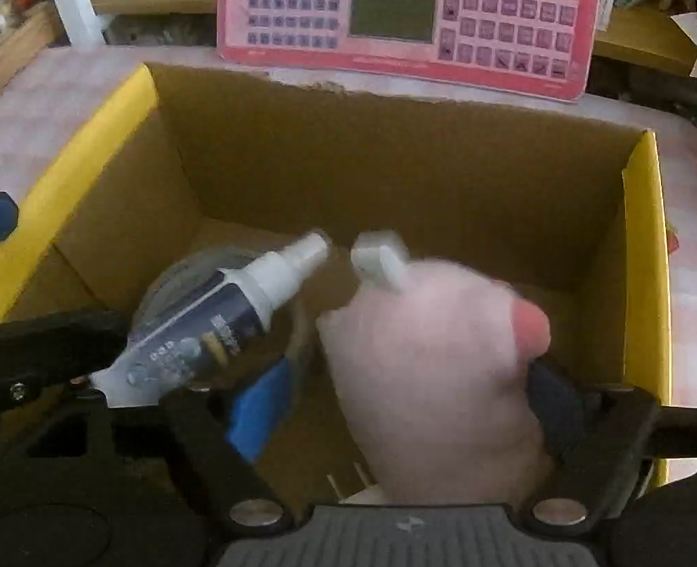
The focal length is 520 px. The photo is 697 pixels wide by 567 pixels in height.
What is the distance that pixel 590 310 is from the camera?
21.7cm

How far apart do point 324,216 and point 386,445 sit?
0.145m

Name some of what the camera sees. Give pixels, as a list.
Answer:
- clear round container (207,290)

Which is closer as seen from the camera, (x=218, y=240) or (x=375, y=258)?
(x=375, y=258)

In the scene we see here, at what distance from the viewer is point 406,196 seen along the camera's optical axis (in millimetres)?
242

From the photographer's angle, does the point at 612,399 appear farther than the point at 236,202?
No

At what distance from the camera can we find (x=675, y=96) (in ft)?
1.161

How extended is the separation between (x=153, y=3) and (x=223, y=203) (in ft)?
1.028

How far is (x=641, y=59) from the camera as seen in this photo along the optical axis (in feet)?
1.111

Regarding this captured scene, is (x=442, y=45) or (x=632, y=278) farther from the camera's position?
(x=442, y=45)

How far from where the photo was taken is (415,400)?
151mm

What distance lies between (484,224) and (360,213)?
2.51 inches

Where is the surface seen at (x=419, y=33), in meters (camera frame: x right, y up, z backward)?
(0.052, 0.192, -0.364)

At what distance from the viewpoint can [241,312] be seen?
200 mm

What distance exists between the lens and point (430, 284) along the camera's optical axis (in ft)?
0.496

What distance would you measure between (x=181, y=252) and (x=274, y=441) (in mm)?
131

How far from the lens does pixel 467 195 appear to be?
0.746 ft

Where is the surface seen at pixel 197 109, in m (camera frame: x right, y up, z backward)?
(-0.076, 0.084, -0.238)
